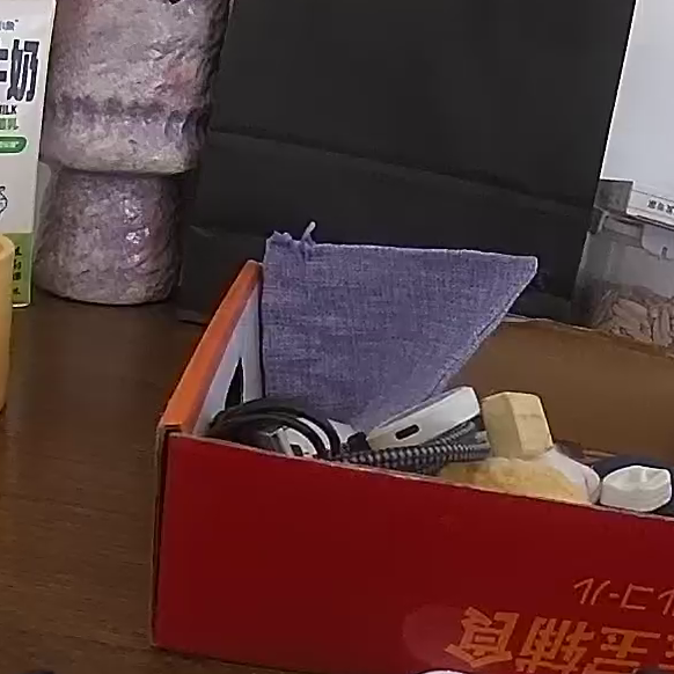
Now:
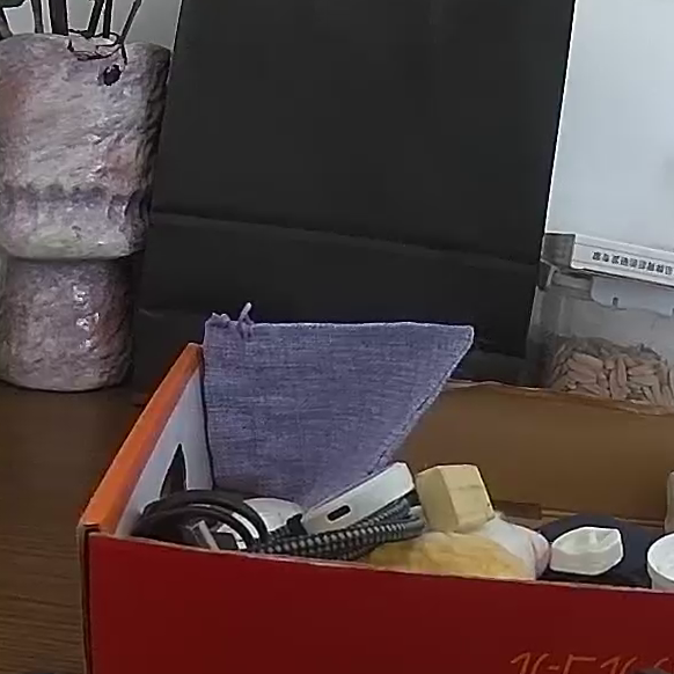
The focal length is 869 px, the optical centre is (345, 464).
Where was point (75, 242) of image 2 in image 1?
[131, 156]
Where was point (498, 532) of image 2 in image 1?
[556, 462]
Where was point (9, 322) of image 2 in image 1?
[58, 233]
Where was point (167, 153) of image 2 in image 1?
[227, 73]
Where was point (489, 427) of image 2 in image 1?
[537, 365]
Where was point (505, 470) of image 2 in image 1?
[557, 406]
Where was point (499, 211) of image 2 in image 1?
[555, 153]
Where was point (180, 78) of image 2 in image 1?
[244, 0]
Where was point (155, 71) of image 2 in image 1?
out of view
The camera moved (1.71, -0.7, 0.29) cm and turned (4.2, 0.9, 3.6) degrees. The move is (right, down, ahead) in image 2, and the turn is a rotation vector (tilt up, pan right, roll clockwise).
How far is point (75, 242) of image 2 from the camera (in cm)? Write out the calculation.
In image 1: (131, 156)
Lens distortion: too large to triangulate
Estimated depth ≈ 52.6 cm
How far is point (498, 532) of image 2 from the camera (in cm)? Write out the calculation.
In image 1: (556, 462)
Lens distortion: small
With the camera's turn undone = (556, 462) rotated by (-4.2, -0.9, -3.6) degrees = (543, 513)
Disparity in x = 543 − 498 = 45 px
Pixels from centre = 543 − 345 = 198 px
Depth = (focal length × move right − pixels from centre × move ahead) / disparity = (869 × 1.71 − 198 × 0.29) / 45 = (1485.99 − 57.42) / 45 = 1428.57 / 45 = 31.7 cm
